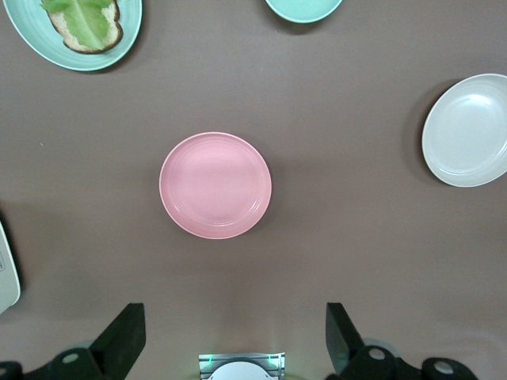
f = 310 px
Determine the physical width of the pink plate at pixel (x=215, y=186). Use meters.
0.200 m

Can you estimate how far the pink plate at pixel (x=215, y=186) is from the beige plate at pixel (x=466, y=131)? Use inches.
18.4 in

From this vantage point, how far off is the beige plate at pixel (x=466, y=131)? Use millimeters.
552 mm

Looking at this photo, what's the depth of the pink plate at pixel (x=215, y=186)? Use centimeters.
56.9 cm

